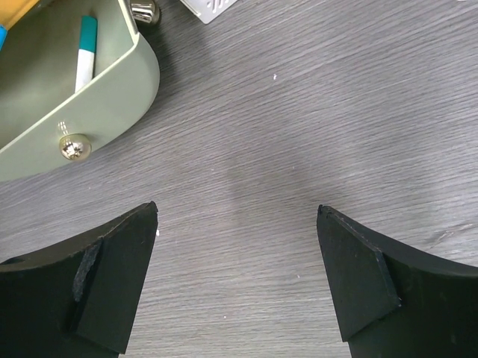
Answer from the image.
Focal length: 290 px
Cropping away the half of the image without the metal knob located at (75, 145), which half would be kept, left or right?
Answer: Left
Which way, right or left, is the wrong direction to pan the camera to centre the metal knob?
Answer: Right
